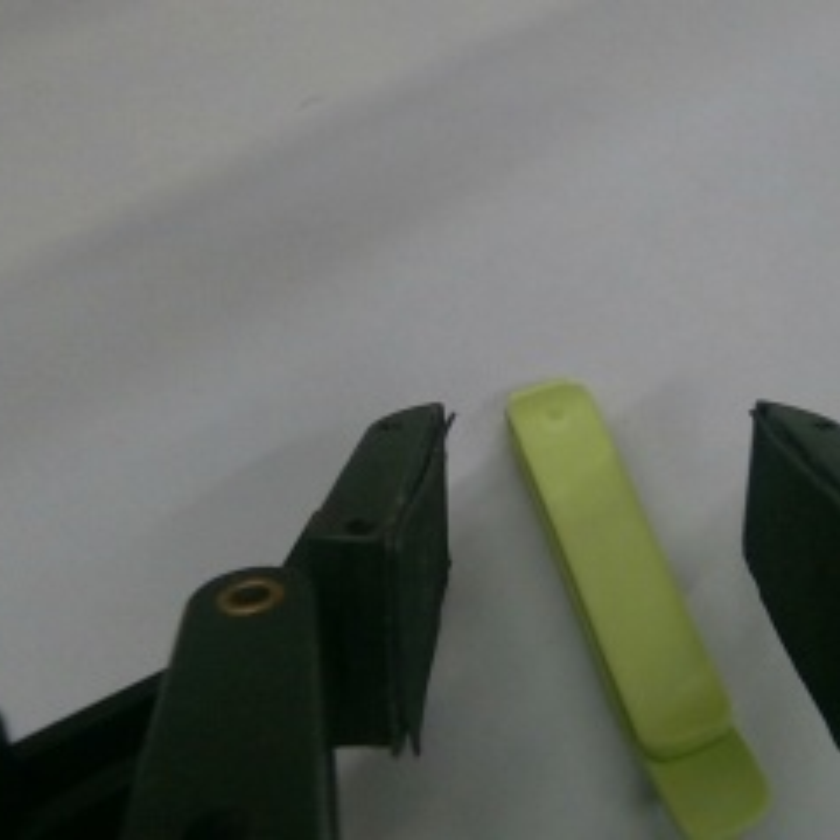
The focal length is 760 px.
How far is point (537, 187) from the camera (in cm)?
15.0
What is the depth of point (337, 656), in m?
0.07
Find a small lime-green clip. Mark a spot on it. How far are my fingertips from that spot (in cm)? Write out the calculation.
Where the fingertips would meet: pixel (586, 470), depth ≈ 11.4 cm
Small lime-green clip: pixel (621, 586), depth ≈ 10.6 cm
Ahead = object depth - fingertip depth = 10.6 - 11.4 = -0.8 cm
Right of the fingertips ≈ 0.4 cm
Down from the fingertips ≈ 1.6 cm
Total distance = √(ahead² + right² + down²) = √((-0.8)² + 0.4² + 1.6²) = 1.8 cm
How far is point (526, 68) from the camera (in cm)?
16.4
